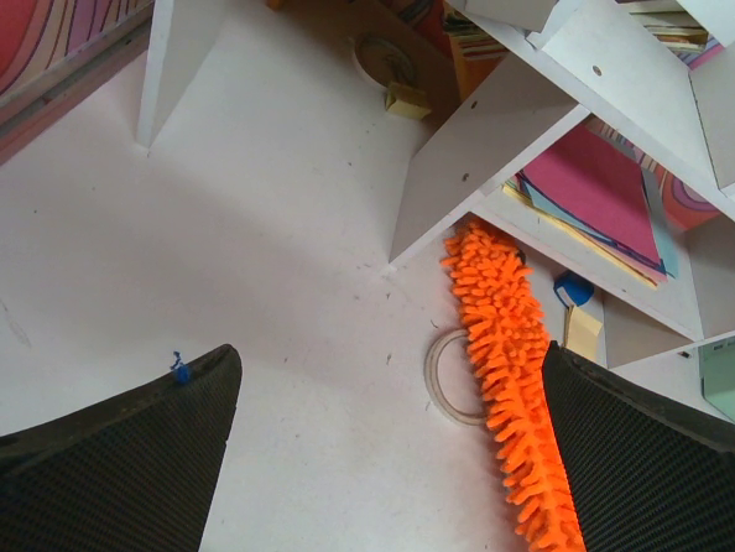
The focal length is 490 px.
[request] Which way is the bookshelf at (592, 62) from the gripper, left or right?
[reply] right
